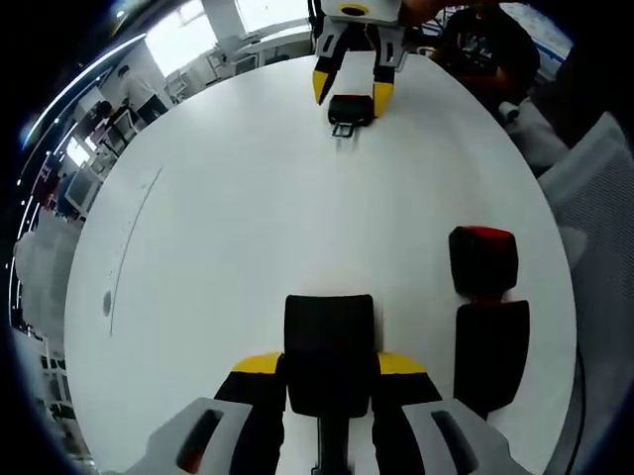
- Does the point at (306, 155) fall at a range of less than 0.084 meters from the camera? True or false?
- False.
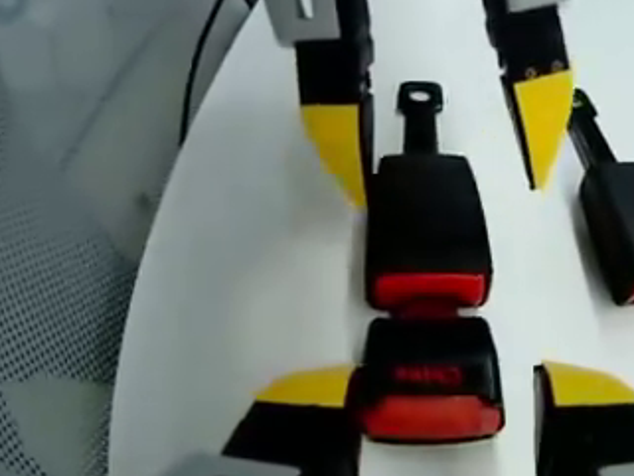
- Does the point at (544, 285) fall at a range of less than 0.1 meters from the camera? True or false?
- False.
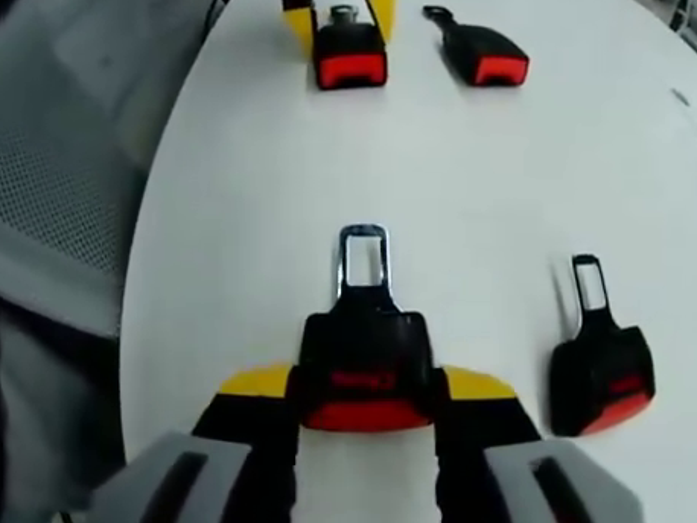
- Does the point at (480, 149) fall at a range of less than 0.1 meters from the camera? True or false?
- False.
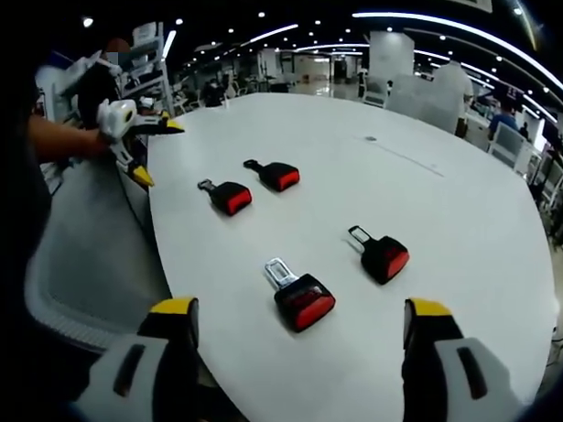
- Does the point at (333, 317) fall at a range of less than 0.24 meters from the camera? True or false?
- True.
